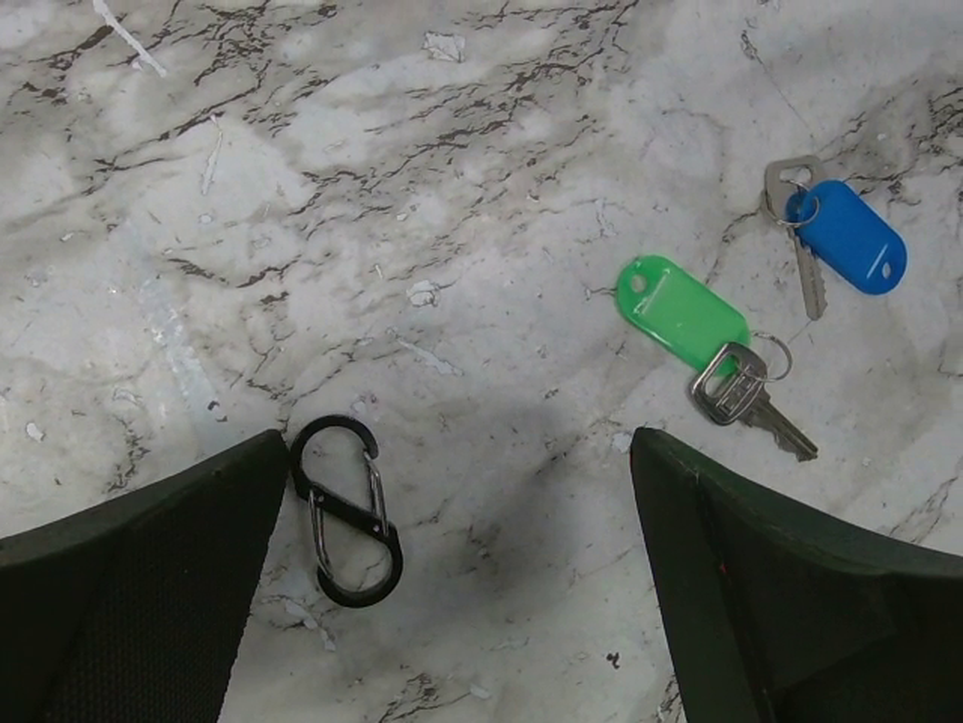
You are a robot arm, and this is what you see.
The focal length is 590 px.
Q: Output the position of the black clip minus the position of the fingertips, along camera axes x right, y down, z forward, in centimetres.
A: (-2.3, 2.2, 0.7)
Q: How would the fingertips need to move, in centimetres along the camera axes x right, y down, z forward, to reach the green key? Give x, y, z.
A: (6.2, -3.8, 2.8)
